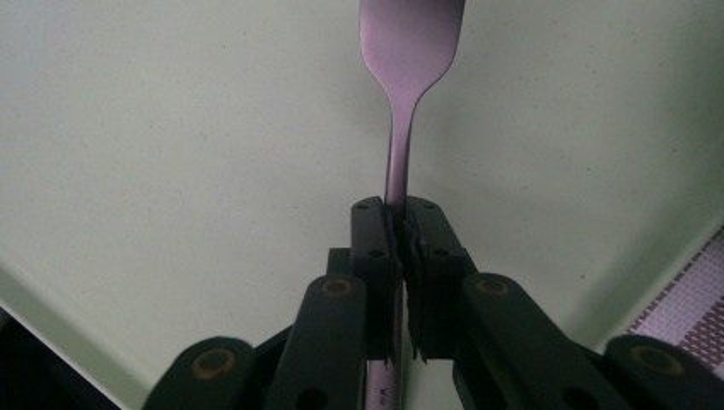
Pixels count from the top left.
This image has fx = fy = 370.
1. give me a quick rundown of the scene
A black gripper is holding a metal utensil by its handle, with the head cut off at the top of the frame. Below it is a pale, plain tray-like surface with raised edges. A bit of checkered material shows in the lower right corner.
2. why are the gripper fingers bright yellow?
They aren't, they're black.
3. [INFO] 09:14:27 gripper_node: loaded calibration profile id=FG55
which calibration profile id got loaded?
FG55
4. From the camera's viewpoint, is the fork at [402, 128] closer in than the spot at pixel [243, 123]?
Yes.
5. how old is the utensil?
Can't tell from a photo.
